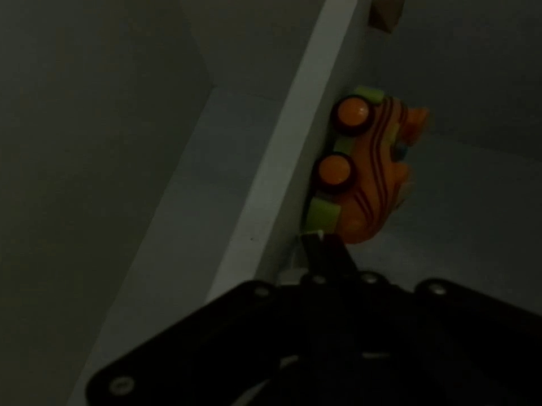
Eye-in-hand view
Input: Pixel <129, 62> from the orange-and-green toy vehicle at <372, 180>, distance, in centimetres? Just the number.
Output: 36.1
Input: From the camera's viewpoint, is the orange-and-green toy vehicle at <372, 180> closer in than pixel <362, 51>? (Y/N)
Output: Y
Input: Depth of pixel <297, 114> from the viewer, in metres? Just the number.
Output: 0.241
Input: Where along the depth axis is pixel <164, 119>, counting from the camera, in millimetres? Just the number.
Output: 613
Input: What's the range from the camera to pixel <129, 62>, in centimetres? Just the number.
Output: 50.2
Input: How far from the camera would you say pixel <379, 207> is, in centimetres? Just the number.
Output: 28.8
